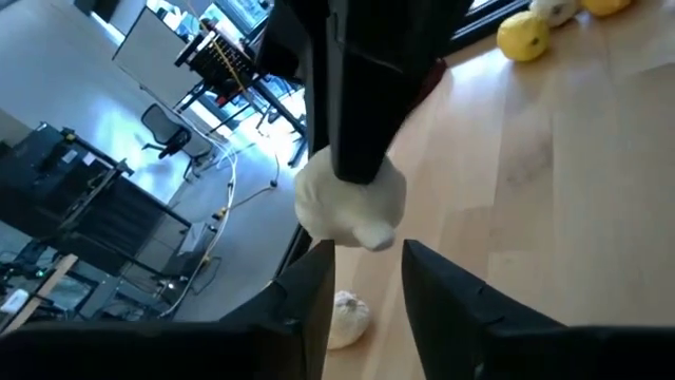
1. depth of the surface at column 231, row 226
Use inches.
The camera is 119.8 in from the surface at column 231, row 226.
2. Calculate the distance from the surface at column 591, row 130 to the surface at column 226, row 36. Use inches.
Looks like 85.7 in.
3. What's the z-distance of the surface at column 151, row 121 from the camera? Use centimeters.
That's 441.0 cm.
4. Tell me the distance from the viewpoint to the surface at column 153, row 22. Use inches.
140.6 in, roughly.
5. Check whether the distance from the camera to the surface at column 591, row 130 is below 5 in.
No
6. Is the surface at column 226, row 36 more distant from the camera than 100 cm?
Yes
